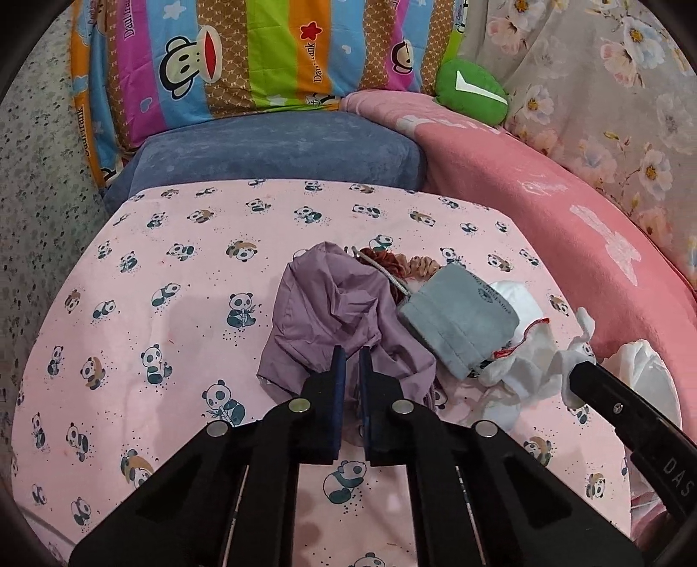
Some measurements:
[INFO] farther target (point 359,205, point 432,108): point 432,108
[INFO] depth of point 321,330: 161mm
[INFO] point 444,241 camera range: 309mm
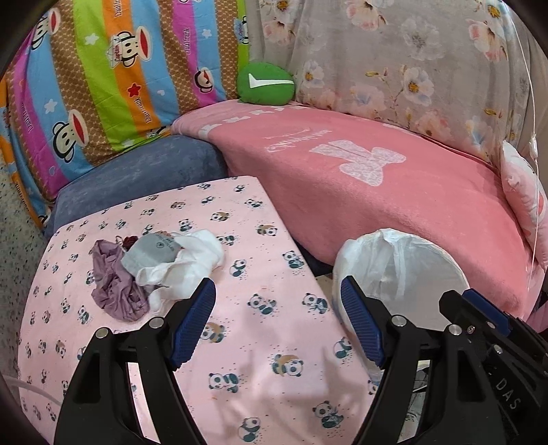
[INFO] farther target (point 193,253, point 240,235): point 240,235
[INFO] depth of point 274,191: 580mm
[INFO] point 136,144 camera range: 795mm
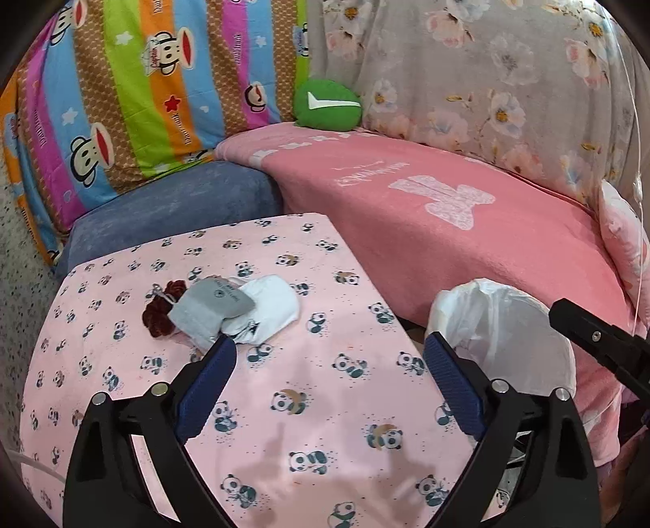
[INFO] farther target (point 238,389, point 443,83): point 443,83
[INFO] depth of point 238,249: 414mm
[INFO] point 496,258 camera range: 358mm
